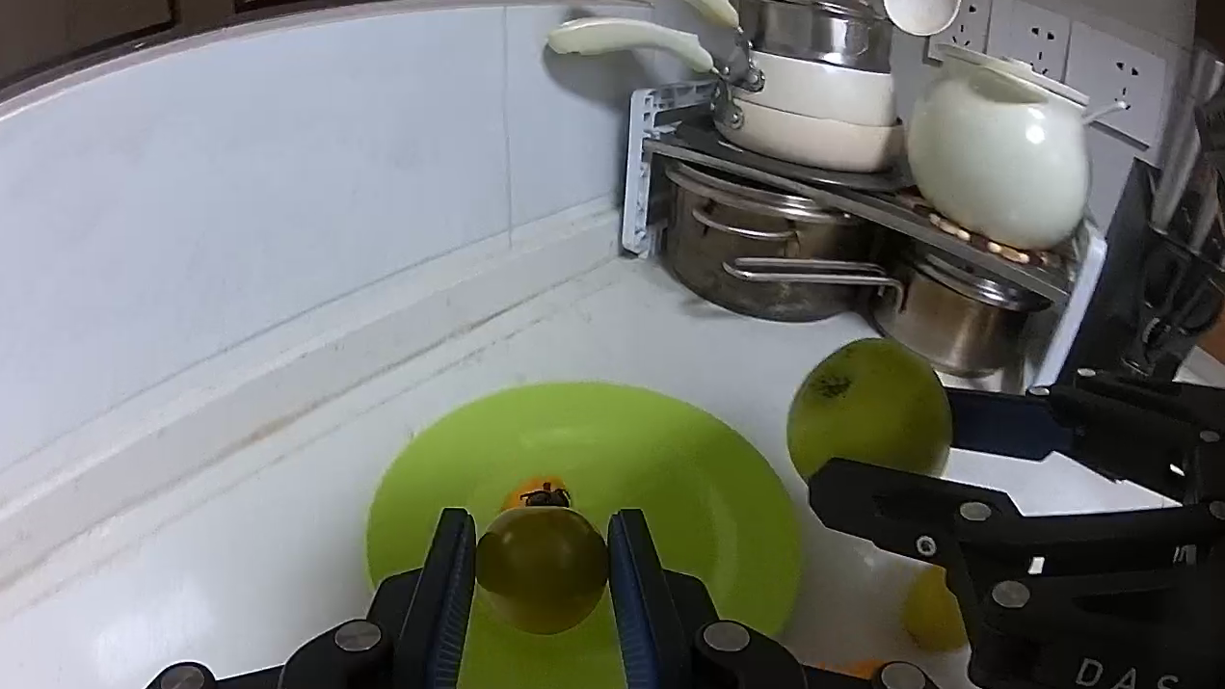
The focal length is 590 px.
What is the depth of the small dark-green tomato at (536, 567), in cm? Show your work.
Physical size ≈ 2.6 cm
Endpoints: (492, 603), (591, 523)
Apparent size = √((591 - 492)² + (603 - 523)²) = 127 px
Distance from the camera = focal length · physical size / apparent size = 590 · 2.6 / 127 = 12.1 cm
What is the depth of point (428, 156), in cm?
38.8
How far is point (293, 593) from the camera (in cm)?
27.2
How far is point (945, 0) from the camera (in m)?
0.317
